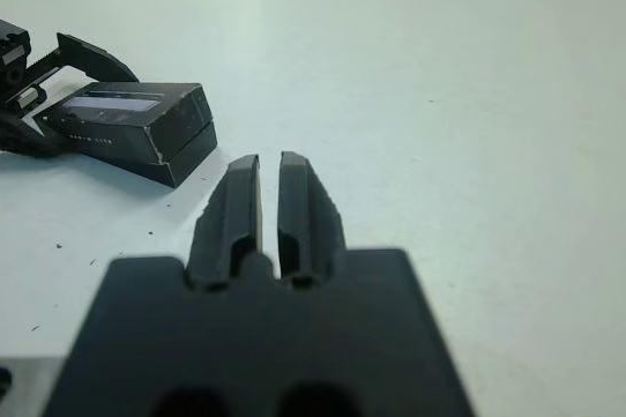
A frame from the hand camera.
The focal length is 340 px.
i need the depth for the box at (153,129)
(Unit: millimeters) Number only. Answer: 180
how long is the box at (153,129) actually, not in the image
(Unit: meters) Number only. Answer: 0.11
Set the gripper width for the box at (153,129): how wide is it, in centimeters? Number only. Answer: 6
